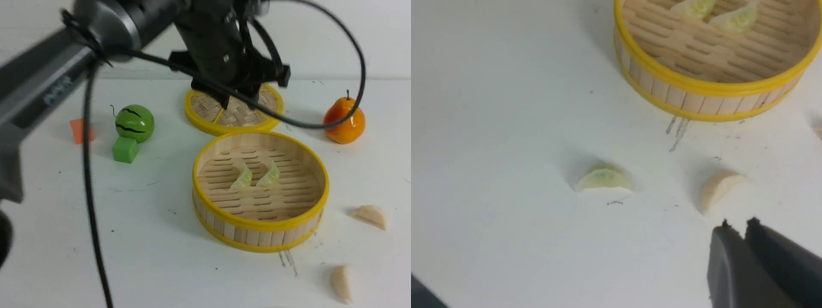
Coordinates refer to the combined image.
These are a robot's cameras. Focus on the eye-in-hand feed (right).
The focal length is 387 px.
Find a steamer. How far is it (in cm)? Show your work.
Location: (710, 88)
Edge pixels: (617, 60), (812, 60)
Size in pixels = 812 - 617 = 195 px
Real size ≈ 19.8 cm
Depth = focal length * real size / size in pixels = 387 * 19.8 / 195 = 39.3 cm
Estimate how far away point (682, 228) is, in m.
0.390
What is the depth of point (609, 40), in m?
0.489
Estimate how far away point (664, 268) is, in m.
0.377
